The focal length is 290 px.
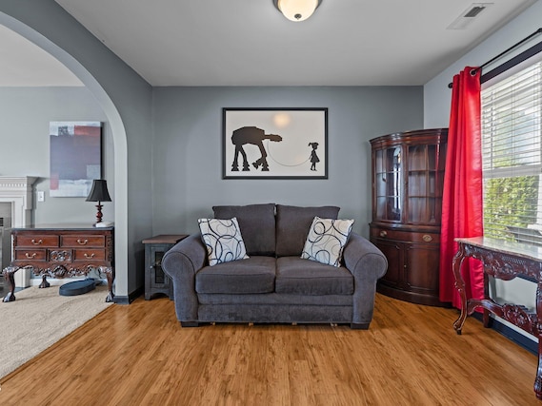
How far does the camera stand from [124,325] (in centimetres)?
257

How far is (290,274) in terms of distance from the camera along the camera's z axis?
253 cm

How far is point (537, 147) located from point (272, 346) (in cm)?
247

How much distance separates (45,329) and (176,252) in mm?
1263

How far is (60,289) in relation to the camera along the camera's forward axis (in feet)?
10.9

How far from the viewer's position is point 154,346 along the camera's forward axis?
2.21 m

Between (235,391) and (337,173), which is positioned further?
(337,173)

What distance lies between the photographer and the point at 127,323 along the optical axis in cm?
260

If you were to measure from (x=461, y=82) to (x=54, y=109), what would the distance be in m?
4.64

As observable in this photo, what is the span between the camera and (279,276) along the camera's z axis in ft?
8.30

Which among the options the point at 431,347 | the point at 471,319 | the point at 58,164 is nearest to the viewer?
the point at 431,347

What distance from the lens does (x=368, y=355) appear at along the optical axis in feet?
6.84

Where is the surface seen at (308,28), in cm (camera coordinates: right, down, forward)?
(31, -145, 241)

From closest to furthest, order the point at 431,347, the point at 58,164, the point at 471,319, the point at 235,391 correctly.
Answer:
1. the point at 235,391
2. the point at 431,347
3. the point at 471,319
4. the point at 58,164

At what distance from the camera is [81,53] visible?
2434mm

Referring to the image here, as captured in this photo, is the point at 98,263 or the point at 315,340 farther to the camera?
the point at 98,263

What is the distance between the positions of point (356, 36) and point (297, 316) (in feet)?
8.17

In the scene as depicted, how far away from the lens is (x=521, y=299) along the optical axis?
7.39ft

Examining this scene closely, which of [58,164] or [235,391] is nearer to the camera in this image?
[235,391]

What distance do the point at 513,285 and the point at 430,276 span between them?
0.74 m

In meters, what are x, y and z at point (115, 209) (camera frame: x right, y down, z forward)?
(-1.61, 0.07, 3.05)

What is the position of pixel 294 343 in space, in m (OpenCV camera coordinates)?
(0.18, 1.09, 2.25)

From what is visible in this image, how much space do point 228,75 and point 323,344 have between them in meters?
2.96
